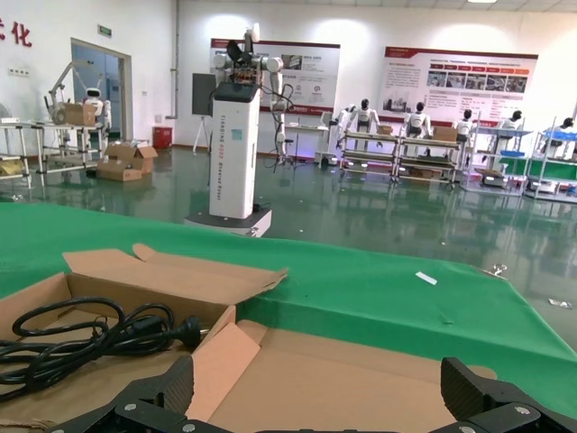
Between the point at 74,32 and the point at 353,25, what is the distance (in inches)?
170.85

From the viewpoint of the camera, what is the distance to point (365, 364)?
424 mm

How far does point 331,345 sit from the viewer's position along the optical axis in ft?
1.516

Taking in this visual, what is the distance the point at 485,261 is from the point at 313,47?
15.629 feet

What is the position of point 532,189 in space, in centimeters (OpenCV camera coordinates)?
(376.9, -44.8, 544.8)

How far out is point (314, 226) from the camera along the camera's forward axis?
3.445 metres

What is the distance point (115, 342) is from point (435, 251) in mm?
3056

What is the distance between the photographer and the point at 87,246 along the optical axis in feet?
2.283

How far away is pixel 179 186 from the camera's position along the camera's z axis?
14.912 ft

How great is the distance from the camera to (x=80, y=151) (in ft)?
16.042

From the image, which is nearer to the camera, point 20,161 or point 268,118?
point 20,161

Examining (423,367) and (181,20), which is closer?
(423,367)

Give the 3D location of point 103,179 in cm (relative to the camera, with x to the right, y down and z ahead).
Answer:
(-244.8, -50.5, 459.0)

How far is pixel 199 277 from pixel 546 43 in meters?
7.171

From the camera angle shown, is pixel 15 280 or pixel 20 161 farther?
pixel 20 161

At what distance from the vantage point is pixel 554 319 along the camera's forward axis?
214.7 cm

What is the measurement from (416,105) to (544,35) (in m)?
2.180

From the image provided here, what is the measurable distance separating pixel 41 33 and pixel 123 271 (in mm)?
5664

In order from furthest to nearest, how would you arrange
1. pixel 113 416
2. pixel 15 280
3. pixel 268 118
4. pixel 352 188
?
pixel 268 118
pixel 352 188
pixel 15 280
pixel 113 416

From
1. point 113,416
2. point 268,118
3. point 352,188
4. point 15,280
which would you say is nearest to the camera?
point 113,416

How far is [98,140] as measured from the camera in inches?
206.22

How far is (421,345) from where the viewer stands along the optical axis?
471 millimetres

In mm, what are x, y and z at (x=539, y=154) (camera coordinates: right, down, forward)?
(3771, -967, 5288)
